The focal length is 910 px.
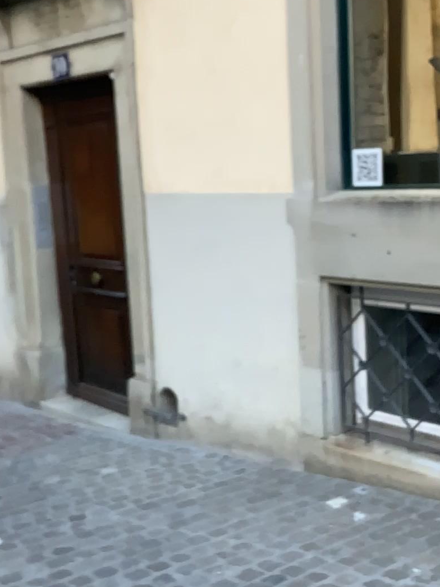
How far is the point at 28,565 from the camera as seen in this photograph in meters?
3.69

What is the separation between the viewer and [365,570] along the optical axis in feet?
10.9

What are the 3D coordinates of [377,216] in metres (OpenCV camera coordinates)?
(0.72, -0.35, 4.10)

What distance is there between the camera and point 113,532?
398 cm

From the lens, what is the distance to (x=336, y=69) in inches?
169

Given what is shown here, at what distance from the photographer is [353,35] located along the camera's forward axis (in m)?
4.73

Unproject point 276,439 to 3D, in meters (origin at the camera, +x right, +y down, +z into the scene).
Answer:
(0.31, 0.78, 4.85)

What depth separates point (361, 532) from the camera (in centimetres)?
369

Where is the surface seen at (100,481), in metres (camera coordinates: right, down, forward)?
(-0.62, 0.98, 4.75)

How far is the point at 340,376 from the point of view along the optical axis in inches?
179

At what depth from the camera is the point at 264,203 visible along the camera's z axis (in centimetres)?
469

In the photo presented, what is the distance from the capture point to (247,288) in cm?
487
